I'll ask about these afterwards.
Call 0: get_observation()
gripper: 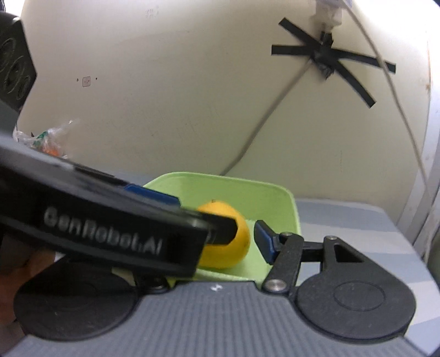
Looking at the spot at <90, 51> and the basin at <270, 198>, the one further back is the spot at <90, 51>.
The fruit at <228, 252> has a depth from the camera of 14.7cm.
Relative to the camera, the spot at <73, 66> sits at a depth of 37.9cm.
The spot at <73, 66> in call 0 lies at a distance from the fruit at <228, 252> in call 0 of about 55.4cm.
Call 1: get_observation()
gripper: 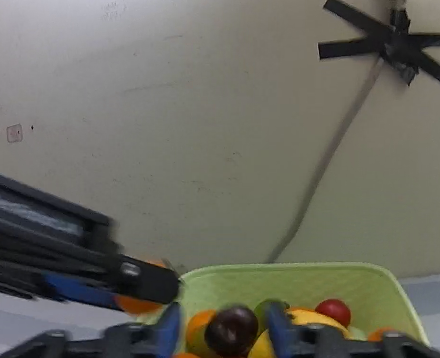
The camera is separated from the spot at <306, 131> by 36.1cm.
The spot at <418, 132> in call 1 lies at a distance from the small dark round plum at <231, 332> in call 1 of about 28.9cm.
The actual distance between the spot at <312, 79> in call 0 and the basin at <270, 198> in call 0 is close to 20.5cm.
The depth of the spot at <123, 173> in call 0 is 43.0cm.
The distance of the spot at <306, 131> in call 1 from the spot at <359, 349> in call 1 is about 30.2cm.
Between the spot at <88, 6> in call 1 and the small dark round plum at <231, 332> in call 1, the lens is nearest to the small dark round plum at <231, 332> in call 1.
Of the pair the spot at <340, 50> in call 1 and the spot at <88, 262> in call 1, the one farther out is the spot at <340, 50> in call 1.
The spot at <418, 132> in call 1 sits 33.1cm from the camera.
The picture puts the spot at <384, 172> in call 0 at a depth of 28.9cm.
